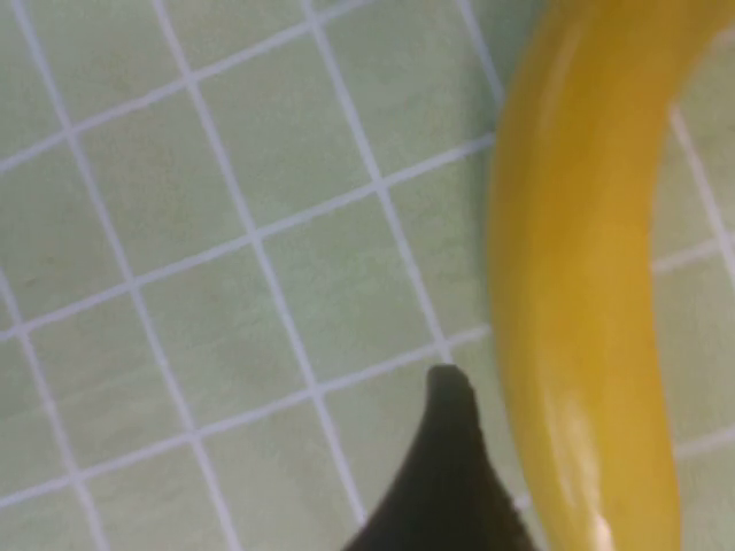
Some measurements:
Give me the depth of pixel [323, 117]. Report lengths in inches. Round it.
8

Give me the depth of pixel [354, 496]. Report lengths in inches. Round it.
8

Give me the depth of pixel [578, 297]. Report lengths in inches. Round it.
7

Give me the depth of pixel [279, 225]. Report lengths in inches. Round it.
8

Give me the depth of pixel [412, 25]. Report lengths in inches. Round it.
8

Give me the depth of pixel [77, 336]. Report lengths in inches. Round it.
9

